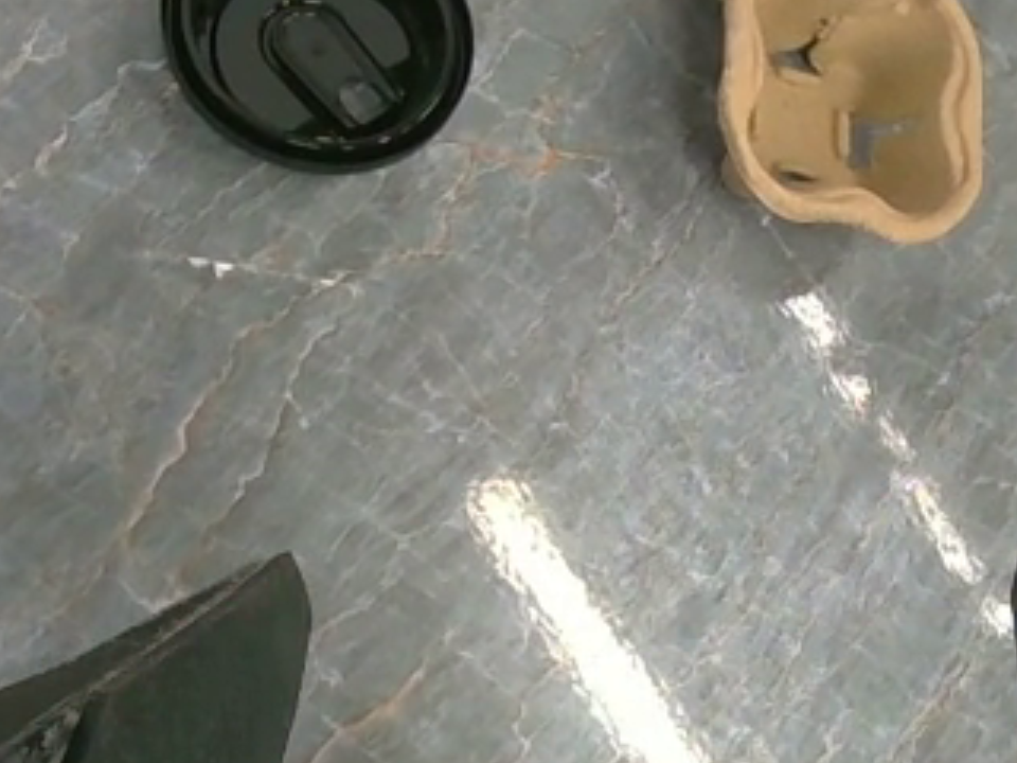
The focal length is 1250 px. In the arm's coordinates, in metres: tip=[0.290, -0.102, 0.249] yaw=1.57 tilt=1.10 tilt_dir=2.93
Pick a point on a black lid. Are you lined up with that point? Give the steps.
Black lid: at (316, 17)
Spot straight below the gripper: (355, 627)
Offset right in the image: about -0.022 m
Offset up in the image: about 0.186 m
Image right, in the arm's axes = (cos(yaw), sin(yaw)) = (cos(1.57), sin(1.57)) = (0.001, 1.000)
Image up, in the arm's axes = (-sin(yaw), cos(yaw)) = (-1.000, 0.001)
Move = offset right * image right + offset up * image up = -0.022 * (0.001, 1.000) + 0.186 * (-1.000, 0.001) = (-0.186, -0.022) m
Target = tip + move = (0.290, -0.102) + (-0.186, -0.022) = (0.104, -0.124) m
Length of the move = sqrt((-0.186)^2 + (-0.022)^2) = 0.187 m
Lined up (within 0.02 m)? 0.187 >= 0.02, so no
